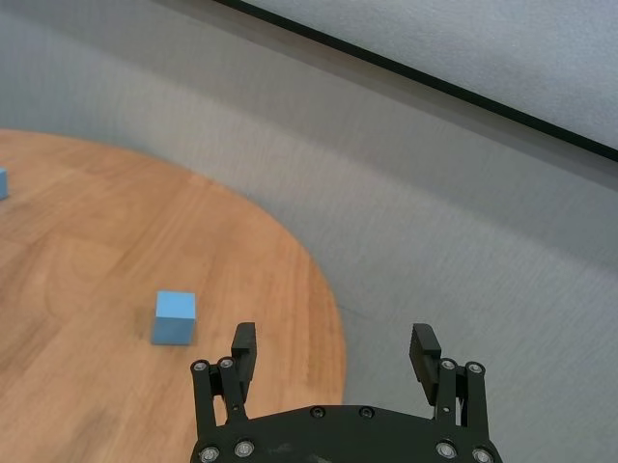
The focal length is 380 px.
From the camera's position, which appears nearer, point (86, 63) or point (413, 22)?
point (413, 22)

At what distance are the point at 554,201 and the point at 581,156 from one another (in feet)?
0.19

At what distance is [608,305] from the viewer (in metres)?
0.51

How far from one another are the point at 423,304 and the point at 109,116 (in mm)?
572

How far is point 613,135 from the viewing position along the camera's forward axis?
16.41 inches

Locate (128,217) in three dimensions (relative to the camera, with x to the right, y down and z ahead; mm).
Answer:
(-207, -19, 436)

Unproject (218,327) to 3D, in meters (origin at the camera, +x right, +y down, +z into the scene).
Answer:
(-0.080, 0.084, 0.339)

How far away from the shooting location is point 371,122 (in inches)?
19.62

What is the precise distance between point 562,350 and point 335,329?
1.264 ft

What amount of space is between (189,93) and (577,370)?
69.9 centimetres

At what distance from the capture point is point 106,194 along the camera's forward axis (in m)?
0.46

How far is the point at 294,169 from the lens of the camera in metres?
0.55

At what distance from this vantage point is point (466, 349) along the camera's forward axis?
592 millimetres

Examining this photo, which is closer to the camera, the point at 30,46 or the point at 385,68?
the point at 385,68

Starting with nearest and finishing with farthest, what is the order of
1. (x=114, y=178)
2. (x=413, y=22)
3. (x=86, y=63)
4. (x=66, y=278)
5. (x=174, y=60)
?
(x=66, y=278)
(x=413, y=22)
(x=114, y=178)
(x=174, y=60)
(x=86, y=63)

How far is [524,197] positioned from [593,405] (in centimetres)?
35.5

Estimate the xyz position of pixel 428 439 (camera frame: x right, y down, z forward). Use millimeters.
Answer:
(32, 55, 100)

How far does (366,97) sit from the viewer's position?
488 mm

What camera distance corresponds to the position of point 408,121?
485 mm

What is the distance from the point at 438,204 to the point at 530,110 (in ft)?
0.50

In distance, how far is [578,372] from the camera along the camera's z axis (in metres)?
0.56

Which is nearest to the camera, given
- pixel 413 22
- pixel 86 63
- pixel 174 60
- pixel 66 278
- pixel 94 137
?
pixel 66 278

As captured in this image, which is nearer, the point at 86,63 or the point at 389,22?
the point at 389,22
